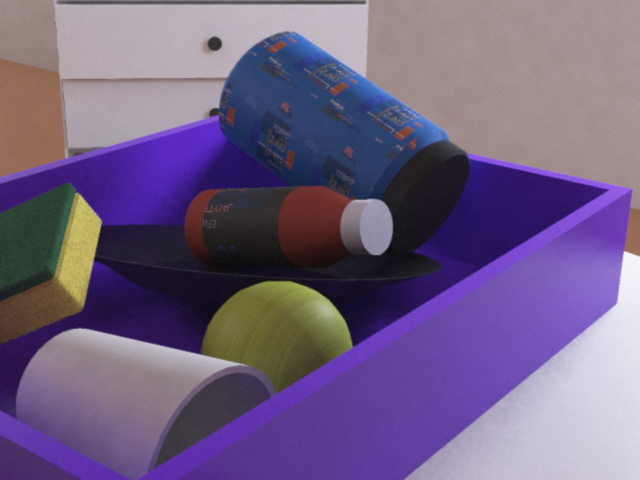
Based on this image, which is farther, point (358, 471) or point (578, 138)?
point (578, 138)

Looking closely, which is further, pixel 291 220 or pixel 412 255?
pixel 412 255

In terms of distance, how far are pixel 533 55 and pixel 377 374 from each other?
296.2cm

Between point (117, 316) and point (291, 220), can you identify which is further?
point (117, 316)

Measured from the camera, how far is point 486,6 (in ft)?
10.84

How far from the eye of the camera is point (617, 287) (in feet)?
2.10

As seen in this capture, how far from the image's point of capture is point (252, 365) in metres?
0.46

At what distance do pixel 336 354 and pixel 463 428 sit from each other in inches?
3.25

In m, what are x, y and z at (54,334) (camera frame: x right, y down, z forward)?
(-0.150, 0.053, 0.589)

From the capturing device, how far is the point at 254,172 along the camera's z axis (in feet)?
2.60

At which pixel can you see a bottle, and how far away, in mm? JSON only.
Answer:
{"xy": [284, 227], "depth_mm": 574}

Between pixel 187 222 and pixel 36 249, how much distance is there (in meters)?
0.15

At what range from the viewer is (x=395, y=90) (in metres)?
3.62

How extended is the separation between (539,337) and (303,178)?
0.17 m

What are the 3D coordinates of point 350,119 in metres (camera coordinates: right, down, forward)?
(0.018, -0.070, 0.611)

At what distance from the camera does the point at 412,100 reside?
3.58 metres

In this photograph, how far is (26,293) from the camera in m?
0.47

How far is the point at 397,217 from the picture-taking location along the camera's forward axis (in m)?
0.60
